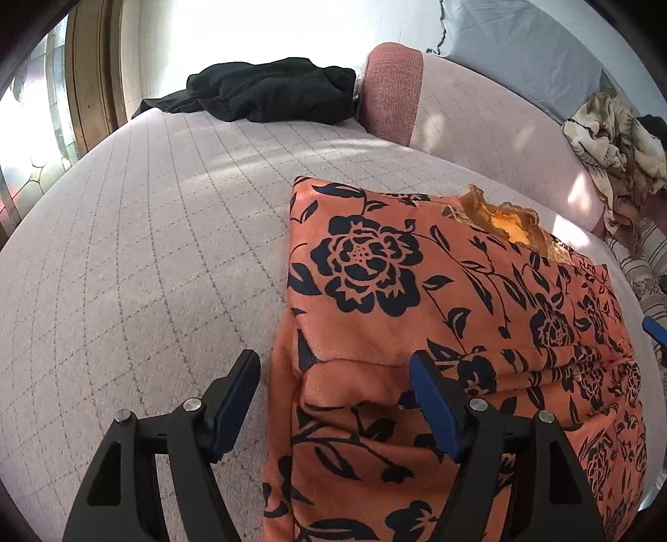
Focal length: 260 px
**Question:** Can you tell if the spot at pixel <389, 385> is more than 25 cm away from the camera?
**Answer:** no

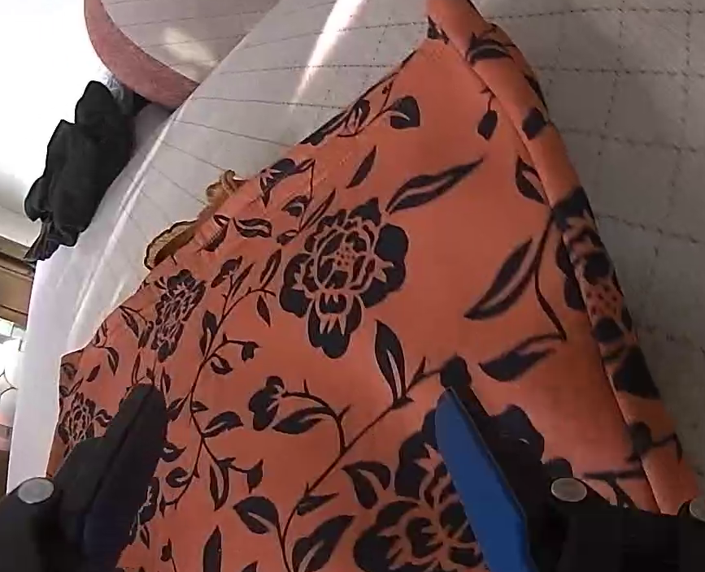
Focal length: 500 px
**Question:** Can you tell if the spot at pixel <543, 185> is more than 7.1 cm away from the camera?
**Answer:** yes

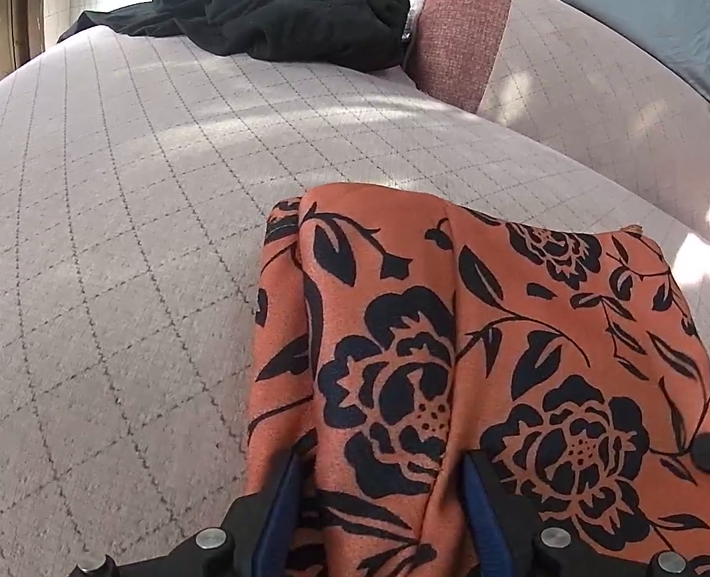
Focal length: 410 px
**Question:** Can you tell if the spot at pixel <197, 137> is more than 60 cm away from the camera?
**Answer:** no

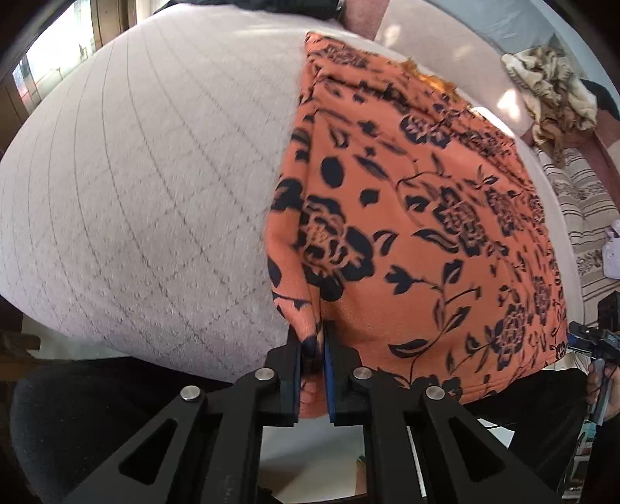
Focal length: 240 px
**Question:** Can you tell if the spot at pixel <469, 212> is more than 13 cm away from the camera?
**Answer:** yes

